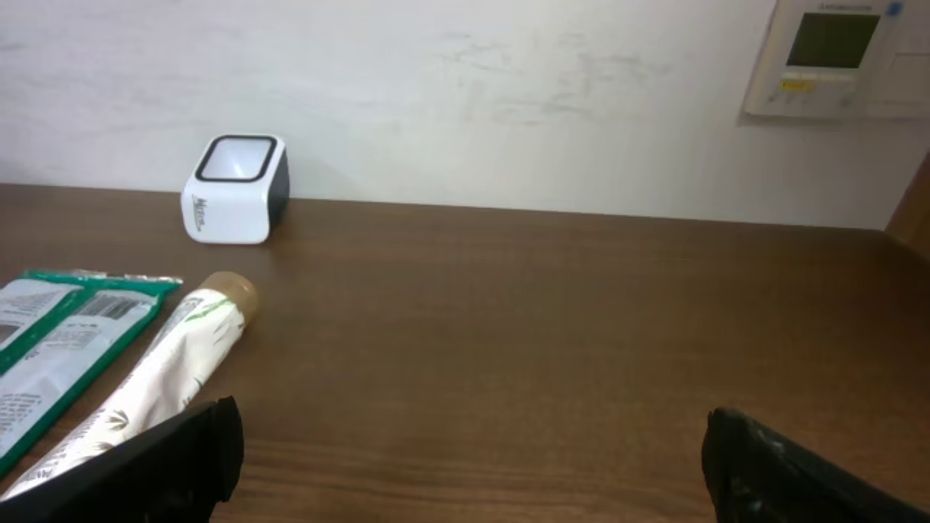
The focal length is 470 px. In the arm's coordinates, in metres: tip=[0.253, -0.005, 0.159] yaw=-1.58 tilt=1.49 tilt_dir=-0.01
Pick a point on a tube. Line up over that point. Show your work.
Tube: pixel (153, 379)
Where the gripper would land: below the image
Offset right in the image ~ -0.180 m
Offset up in the image ~ 0.142 m
Image right, in the arm's axes = (cos(yaw), sin(yaw)) = (cos(-1.58), sin(-1.58)) = (-0.009, -1.000)
Image up, in the arm's axes = (-sin(yaw), cos(yaw)) = (1.000, -0.009)
Move = offset right * image right + offset up * image up = -0.180 * (-0.009, -1.000) + 0.142 * (1.000, -0.009) = (0.144, 0.179) m
Target = tip + move = (0.253, -0.005) + (0.144, 0.179) = (0.397, 0.174) m
Distance to move = sqrt(0.144**2 + 0.179**2) = 0.230 m
Lined up before moving (within 0.02 m)? 0.230 >= 0.02, so no
